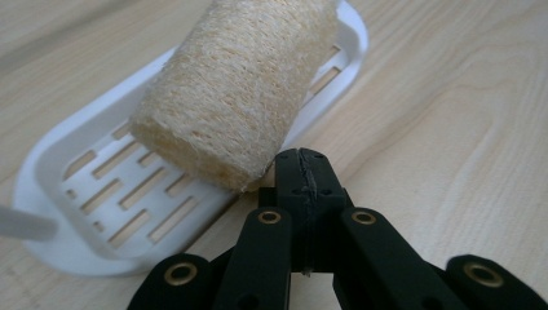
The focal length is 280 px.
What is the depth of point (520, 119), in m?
0.144
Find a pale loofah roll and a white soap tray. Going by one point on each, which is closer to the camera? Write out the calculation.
Pale loofah roll: pixel (213, 116), depth ≈ 8.4 cm
White soap tray: pixel (111, 209), depth ≈ 10.9 cm
Depths: 8.4 < 10.9
Closer to the camera: pale loofah roll
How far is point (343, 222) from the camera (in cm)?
6.9
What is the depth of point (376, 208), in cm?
11.9
